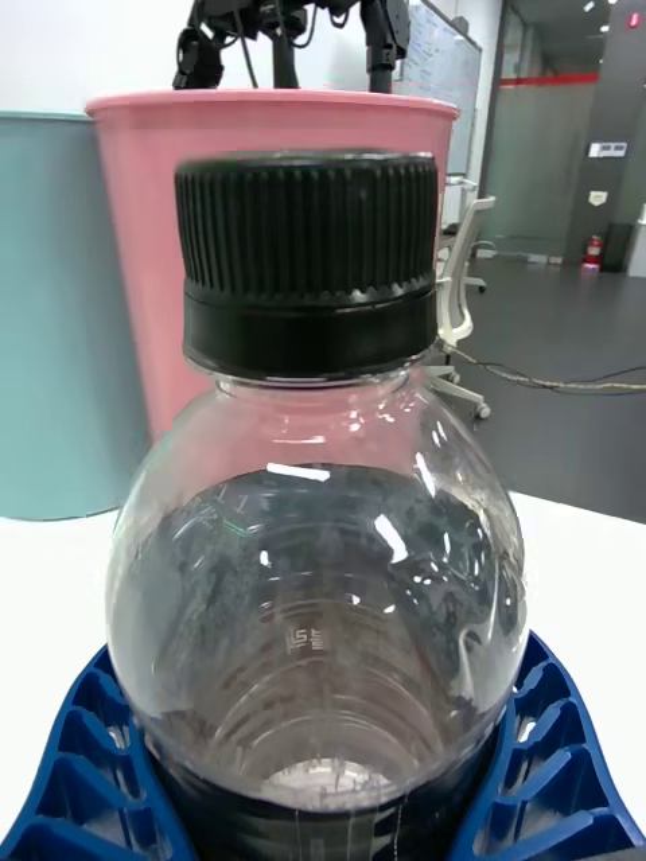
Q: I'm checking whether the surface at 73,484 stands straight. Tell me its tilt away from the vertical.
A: Approx. 0°.
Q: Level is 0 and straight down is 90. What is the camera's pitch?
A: Approx. 27°.
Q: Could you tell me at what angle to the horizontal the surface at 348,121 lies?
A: Approx. 83°.
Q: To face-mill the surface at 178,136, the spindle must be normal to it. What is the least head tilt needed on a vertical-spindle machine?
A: Approx. 85°.
